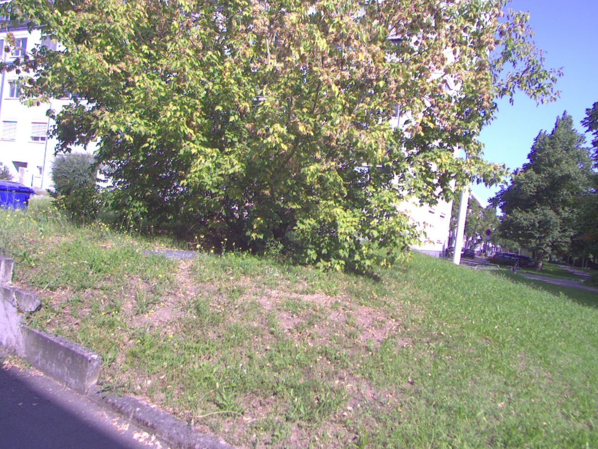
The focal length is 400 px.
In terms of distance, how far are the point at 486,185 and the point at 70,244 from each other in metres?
6.14

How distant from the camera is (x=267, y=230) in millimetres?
6394

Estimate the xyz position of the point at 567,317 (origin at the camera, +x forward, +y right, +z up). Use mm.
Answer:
(6721, 4559, -1522)

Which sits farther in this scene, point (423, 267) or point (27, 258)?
point (423, 267)

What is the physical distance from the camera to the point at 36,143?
29.8m

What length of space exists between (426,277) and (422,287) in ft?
3.35

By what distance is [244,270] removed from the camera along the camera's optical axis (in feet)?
17.8

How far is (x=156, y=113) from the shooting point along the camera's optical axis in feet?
19.9

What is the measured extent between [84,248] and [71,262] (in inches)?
14.2

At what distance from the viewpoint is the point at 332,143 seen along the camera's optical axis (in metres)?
6.42

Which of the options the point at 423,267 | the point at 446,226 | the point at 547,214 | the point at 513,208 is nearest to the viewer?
the point at 423,267

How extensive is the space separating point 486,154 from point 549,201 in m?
30.7

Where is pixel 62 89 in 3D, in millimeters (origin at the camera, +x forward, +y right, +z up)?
(6671, -3844, 2103)

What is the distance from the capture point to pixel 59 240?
230 inches

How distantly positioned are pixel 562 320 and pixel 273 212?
5.05 meters

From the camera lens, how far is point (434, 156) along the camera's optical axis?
713 cm

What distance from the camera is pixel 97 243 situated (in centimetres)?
584

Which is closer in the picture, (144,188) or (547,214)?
(144,188)

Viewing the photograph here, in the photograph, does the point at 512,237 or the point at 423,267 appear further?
the point at 512,237

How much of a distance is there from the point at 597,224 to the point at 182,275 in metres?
20.0

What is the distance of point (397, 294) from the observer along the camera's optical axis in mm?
5809

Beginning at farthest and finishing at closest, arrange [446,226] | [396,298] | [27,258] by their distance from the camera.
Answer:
[446,226]
[396,298]
[27,258]

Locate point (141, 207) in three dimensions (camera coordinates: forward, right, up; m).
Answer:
(6.50, -2.52, 0.26)
